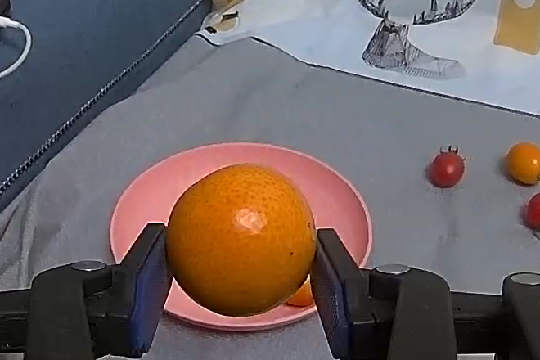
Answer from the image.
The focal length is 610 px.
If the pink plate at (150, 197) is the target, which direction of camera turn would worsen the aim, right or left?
right

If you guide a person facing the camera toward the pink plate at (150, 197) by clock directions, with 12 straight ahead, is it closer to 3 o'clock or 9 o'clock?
3 o'clock

